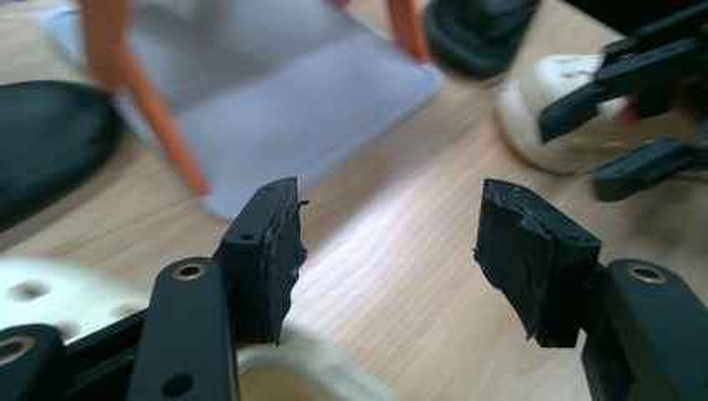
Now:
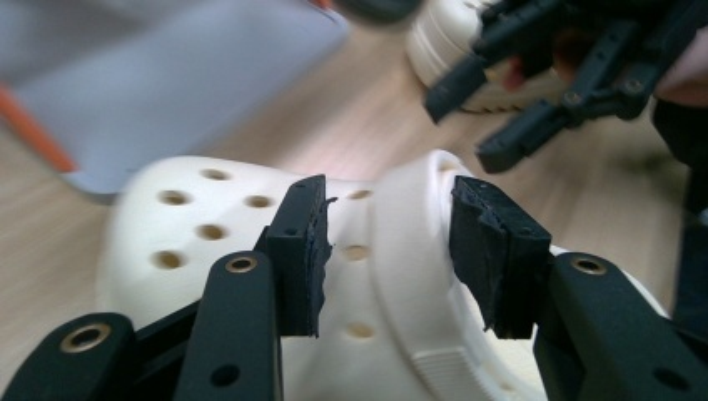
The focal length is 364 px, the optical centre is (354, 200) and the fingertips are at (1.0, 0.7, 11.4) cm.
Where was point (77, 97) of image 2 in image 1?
[213, 128]
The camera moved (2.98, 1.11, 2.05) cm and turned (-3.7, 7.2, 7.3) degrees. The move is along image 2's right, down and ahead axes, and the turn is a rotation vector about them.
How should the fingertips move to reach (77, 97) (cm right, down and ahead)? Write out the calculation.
In image 1: (213, 128)
Lens distortion: small
With the camera's turn undone = (213, 128) rotated by (3.7, -7.2, -7.3) degrees = (145, 121)
Disparity in x = 145 − 77 = 68 px
Pixels from centre = 145 − 354 = -209 px
Depth = (focal length × move right − pixels from centre × move ahead) / disparity = (364 × 2.98 − (-209) × 2.05) / 68 = (1084.72 − (-428.45)) / 68 = 1513.17 / 68 = 22.3 cm
Right of the camera ≈ -17.2 cm
Down from the camera ≈ -6.4 cm
Offset = (right, down, depth) − fingertips = (-17.2, -6.4, 22.3) − (1.0, 0.7, 11.4) = (-18.2, -7.1, 10.9) cm
Between the fingers? no
